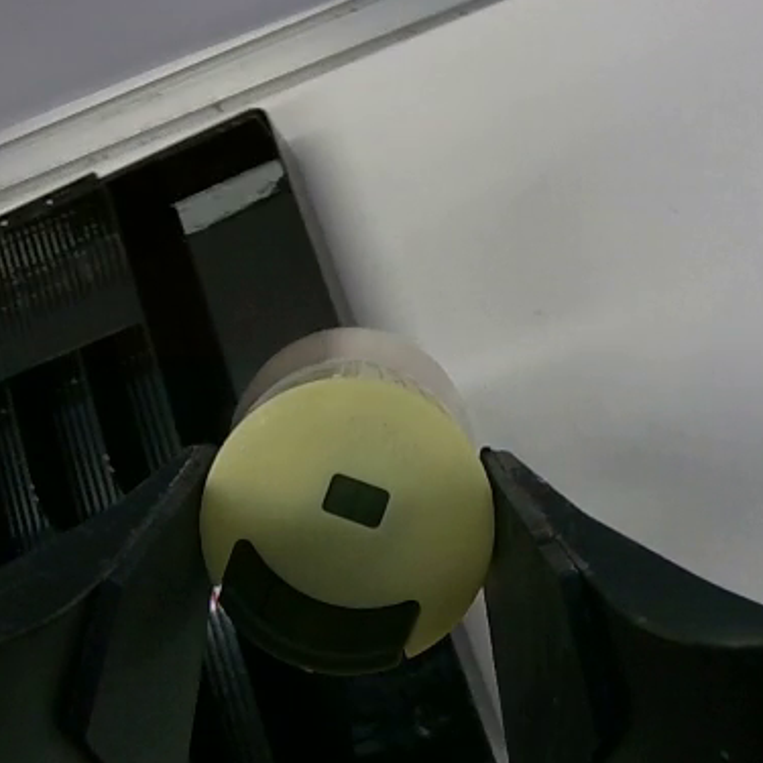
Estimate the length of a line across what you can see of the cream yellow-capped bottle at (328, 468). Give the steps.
Actual size ≈ 5.4 cm
Opposite edges: (288, 348), (394, 660)
Apparent size = √((394 − 288)² + (660 − 348)²) = 330 px
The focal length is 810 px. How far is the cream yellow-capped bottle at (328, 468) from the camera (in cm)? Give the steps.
Distance = focal length × actual size / apparent size = 810 × 5.4 / 330 = 13.3 cm
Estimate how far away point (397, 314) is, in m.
0.405
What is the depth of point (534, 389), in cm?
38.3
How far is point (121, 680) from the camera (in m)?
0.082
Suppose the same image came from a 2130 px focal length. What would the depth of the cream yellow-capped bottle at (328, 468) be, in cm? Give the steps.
Distance = focal length × actual size / apparent size = 2130 × 5.4 / 330 = 34.9 cm
